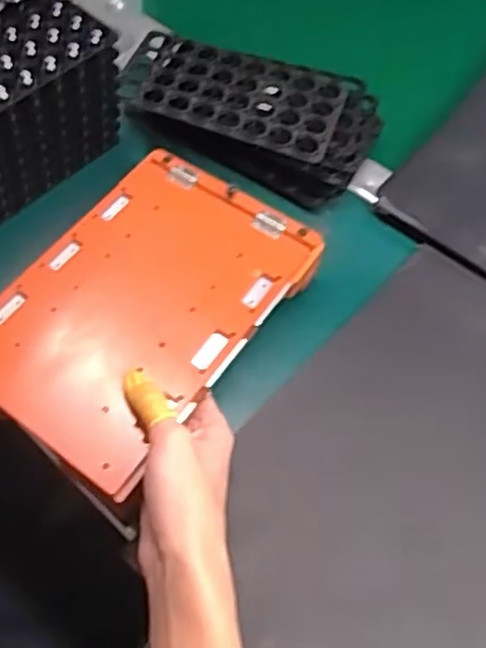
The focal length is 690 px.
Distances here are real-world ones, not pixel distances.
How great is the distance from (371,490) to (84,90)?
0.371 meters

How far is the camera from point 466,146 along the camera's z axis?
64.4 cm

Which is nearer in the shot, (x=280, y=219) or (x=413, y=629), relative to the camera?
(x=413, y=629)

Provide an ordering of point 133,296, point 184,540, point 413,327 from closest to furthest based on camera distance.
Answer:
point 184,540 → point 133,296 → point 413,327

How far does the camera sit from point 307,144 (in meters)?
0.580

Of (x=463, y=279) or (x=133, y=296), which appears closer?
(x=133, y=296)

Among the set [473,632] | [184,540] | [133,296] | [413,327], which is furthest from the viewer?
[413,327]

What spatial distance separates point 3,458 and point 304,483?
11.92 inches

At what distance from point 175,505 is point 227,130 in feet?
1.055

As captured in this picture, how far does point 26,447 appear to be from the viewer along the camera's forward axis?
2.129ft

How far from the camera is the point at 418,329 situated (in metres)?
0.566

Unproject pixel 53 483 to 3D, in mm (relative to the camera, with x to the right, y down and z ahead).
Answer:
(-176, 146, 641)

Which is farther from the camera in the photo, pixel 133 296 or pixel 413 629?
pixel 133 296

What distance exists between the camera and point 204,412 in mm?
467

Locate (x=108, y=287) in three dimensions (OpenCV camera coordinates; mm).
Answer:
(-99, -27, 502)

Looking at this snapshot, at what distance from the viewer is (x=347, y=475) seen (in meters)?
0.498

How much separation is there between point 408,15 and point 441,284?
56.1 cm

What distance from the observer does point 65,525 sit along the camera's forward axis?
2.052ft

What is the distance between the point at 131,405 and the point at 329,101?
334mm

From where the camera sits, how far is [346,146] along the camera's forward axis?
23.53 inches

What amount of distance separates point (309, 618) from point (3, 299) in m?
0.291

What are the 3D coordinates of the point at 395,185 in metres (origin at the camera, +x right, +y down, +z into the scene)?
(0.137, -0.128, 0.637)

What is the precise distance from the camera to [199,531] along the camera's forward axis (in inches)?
15.80
